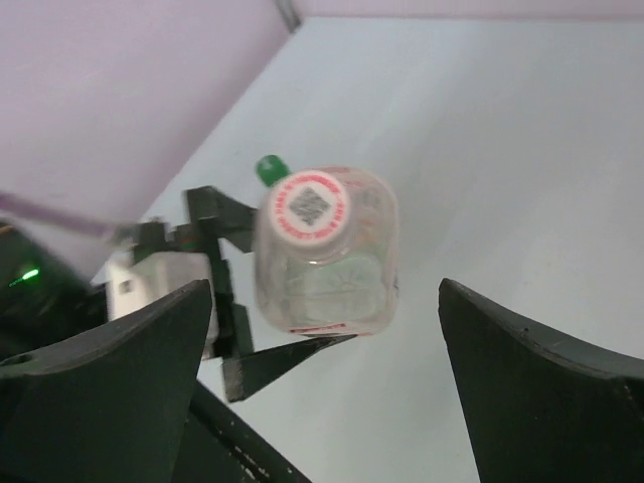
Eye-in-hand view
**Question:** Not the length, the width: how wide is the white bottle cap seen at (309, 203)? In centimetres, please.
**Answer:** 3.1 cm

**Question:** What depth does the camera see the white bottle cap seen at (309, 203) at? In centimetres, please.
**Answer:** 14.5 cm

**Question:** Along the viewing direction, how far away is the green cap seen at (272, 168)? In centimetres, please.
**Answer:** 41.1 cm

